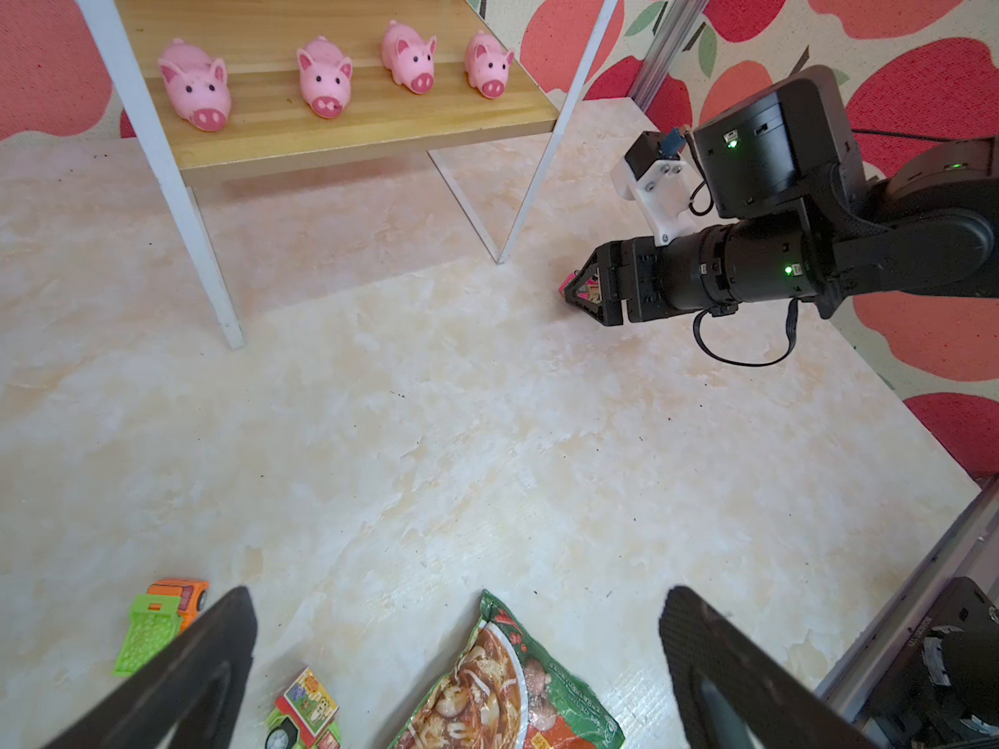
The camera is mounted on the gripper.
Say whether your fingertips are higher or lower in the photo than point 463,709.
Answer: Higher
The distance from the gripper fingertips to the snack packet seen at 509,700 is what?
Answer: About 24.1 cm
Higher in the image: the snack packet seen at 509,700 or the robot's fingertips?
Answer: The robot's fingertips
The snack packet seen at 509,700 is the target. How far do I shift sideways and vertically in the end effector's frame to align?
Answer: Right: 3.4 cm; down: 22.0 cm
